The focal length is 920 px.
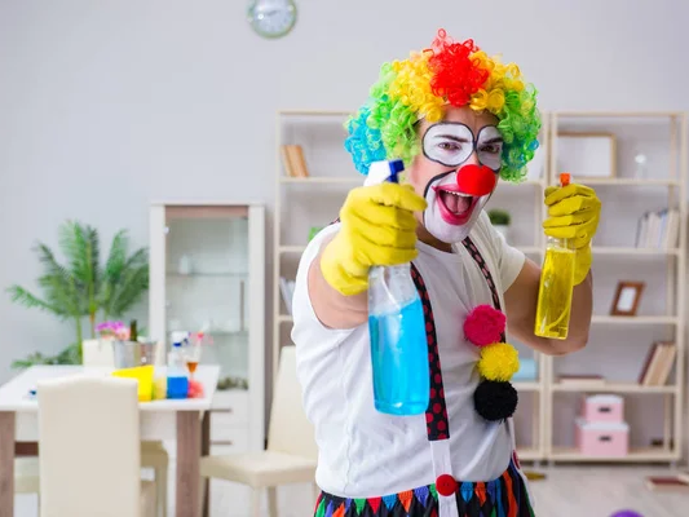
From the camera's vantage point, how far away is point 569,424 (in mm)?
5394

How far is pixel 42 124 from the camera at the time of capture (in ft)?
17.3

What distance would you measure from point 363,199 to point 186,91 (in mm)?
4398

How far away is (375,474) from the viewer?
1.33 m

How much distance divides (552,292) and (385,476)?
0.45 metres

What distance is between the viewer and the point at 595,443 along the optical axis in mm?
5081

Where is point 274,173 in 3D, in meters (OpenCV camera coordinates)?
(-0.40, -0.49, 5.33)

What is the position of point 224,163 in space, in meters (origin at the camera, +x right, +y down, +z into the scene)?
(-0.69, -0.55, 5.32)

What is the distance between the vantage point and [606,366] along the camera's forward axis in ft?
17.6

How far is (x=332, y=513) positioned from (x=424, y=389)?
33 centimetres

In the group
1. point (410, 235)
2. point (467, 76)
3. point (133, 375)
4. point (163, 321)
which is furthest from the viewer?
point (163, 321)

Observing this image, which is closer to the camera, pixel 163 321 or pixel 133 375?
pixel 133 375

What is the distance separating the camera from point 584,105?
5.30 metres

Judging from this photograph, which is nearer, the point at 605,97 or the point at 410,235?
the point at 410,235

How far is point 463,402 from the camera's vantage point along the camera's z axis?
136 centimetres

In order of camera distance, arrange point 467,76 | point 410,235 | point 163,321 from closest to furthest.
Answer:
point 410,235 < point 467,76 < point 163,321

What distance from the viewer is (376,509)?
1.33 meters

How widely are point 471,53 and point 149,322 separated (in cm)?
397

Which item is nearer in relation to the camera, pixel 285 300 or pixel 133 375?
pixel 133 375

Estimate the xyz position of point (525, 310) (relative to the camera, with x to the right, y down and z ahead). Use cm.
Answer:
(33, 10, 167)

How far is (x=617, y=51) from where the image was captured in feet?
17.4

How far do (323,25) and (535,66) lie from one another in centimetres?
124

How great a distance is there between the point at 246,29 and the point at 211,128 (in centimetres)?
60
